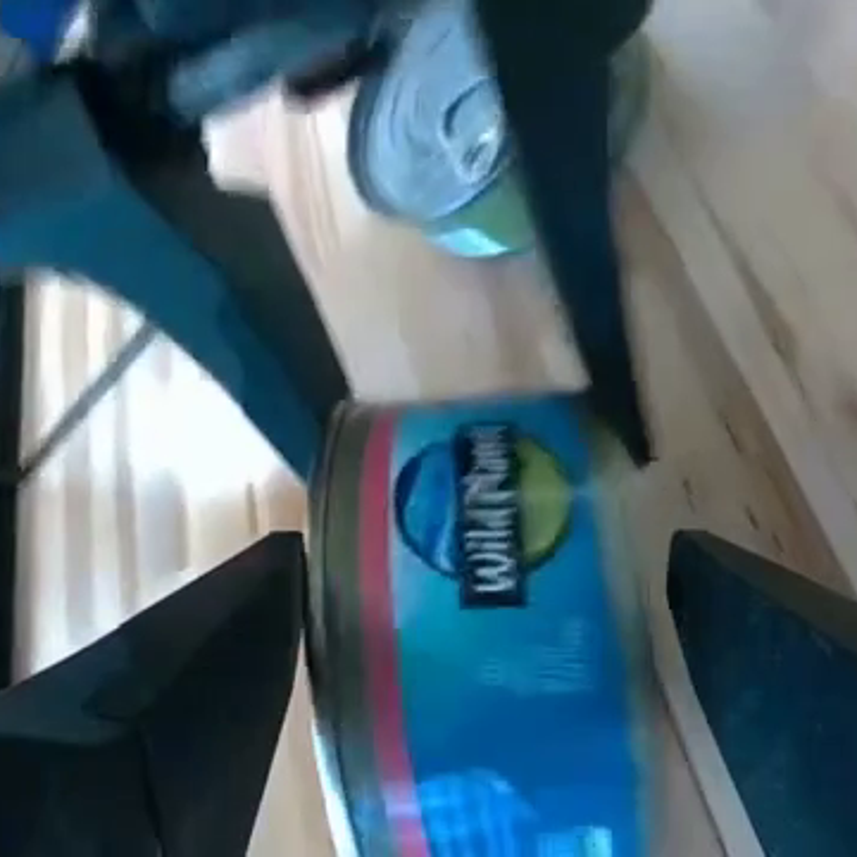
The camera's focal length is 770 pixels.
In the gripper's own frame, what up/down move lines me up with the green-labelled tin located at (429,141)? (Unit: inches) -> Go 2.3 in up.
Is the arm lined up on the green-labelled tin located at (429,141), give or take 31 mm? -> No.
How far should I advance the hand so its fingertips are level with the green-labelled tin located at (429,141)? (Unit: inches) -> 5.1 in ahead.
